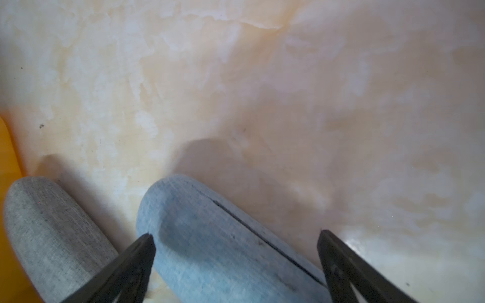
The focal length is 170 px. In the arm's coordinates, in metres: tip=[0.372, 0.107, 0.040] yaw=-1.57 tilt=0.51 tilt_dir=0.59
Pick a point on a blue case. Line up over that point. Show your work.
Blue case: pixel (210, 236)
Where the gripper would land: (239, 243)
Error right in the picture: about -0.017 m
Error up in the picture: about 0.002 m
Picture right, in the arm's axes = (cos(yaw), sin(yaw)) = (cos(-1.57), sin(-1.57)) = (0.001, -1.000)
Picture up, in the arm's axes = (-sin(yaw), cos(yaw)) = (1.000, 0.001)
Move = error right * picture right + error up * picture up = -0.017 * (0.001, -1.000) + 0.002 * (1.000, 0.001) = (0.002, 0.017) m
Target = tip + move = (0.372, 0.107) + (0.002, 0.017) = (0.374, 0.124) m
Length of the move = sqrt(0.002^2 + 0.017^2) = 0.017 m
Lined up before the move (within 0.02 m)? 0.017 < 0.02, so yes
